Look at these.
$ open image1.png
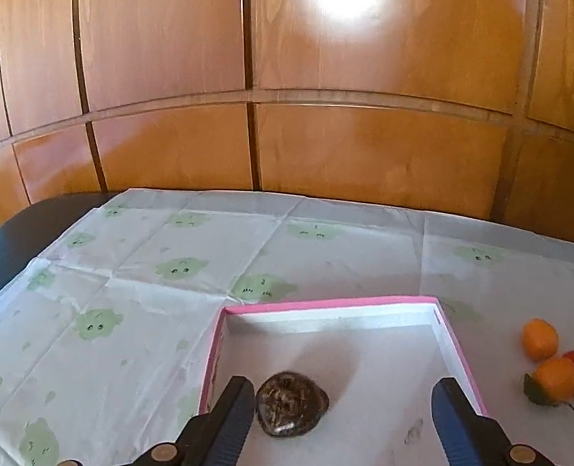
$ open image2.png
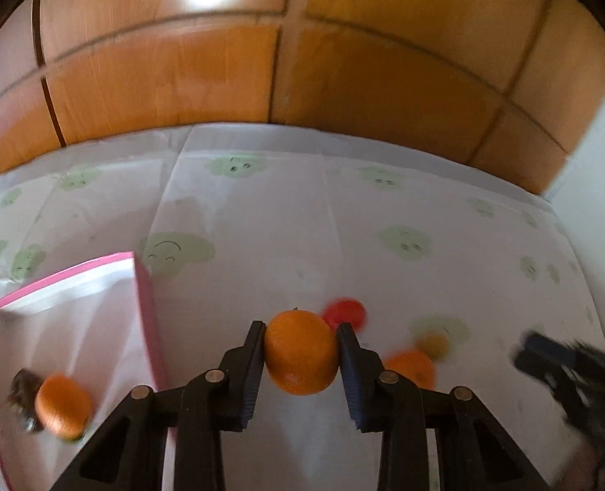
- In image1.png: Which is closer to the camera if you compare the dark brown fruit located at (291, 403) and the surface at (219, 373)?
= dark brown fruit located at (291, 403)
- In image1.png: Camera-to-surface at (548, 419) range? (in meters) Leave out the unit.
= 0.191
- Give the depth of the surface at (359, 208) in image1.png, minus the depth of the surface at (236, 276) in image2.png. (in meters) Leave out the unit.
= 0.317
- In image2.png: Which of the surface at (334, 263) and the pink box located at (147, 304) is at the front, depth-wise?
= pink box located at (147, 304)
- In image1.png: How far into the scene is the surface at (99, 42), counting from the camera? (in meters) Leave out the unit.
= 0.538
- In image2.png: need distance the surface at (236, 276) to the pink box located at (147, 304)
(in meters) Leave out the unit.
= 0.070
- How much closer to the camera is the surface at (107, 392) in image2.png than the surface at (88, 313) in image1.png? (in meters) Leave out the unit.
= 0.246
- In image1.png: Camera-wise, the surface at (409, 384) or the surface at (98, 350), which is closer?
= surface at (409, 384)
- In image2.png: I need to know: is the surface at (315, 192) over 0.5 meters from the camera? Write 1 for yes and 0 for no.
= 0
